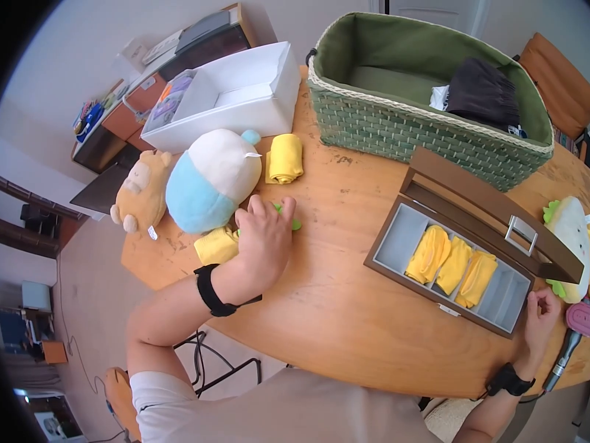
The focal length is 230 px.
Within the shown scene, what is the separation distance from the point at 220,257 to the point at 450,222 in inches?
15.31

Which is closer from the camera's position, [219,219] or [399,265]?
[399,265]

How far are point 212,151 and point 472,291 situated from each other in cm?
47.7

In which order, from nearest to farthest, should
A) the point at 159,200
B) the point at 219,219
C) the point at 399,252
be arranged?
1. the point at 399,252
2. the point at 219,219
3. the point at 159,200

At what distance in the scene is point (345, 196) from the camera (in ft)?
1.280

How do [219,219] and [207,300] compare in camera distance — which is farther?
[219,219]

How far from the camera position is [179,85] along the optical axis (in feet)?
1.472

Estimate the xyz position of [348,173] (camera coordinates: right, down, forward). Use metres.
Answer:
(0.098, -0.088, 0.402)

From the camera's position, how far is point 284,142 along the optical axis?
41.1 centimetres

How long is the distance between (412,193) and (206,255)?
0.363m

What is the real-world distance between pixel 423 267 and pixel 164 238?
550 mm

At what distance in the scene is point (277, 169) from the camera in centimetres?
39.9

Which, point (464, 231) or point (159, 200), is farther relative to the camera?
point (159, 200)

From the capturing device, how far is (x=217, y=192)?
1.176 feet

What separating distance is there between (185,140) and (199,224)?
211mm

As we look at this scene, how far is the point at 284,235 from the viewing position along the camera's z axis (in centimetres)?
31.2

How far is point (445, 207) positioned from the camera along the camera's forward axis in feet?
0.941

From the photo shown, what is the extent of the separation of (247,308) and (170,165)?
0.370m

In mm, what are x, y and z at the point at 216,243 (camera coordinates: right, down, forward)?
(-140, 37, 385)

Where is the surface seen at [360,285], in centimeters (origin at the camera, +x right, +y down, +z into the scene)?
(10.7, 10.5, 35.2)

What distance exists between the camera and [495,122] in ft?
0.743

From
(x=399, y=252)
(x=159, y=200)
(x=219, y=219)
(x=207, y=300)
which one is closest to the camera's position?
(x=207, y=300)

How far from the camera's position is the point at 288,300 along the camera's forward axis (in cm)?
38.2
